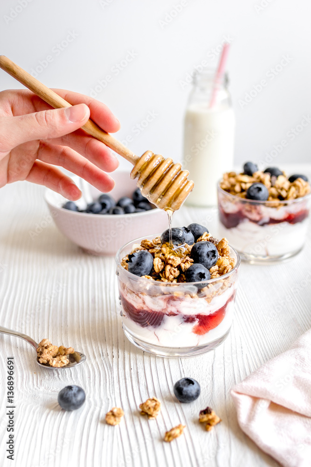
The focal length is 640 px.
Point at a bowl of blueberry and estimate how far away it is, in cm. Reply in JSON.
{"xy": [105, 215], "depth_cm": 54.7}
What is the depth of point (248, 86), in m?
0.891
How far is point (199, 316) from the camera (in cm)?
42.8
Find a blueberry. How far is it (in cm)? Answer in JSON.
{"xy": [187, 390], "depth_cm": 41.1}
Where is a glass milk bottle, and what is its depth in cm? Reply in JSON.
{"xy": [208, 136], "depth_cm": 68.3}
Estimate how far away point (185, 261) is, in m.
0.445
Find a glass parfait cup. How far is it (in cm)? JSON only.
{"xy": [175, 310], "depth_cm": 42.3}
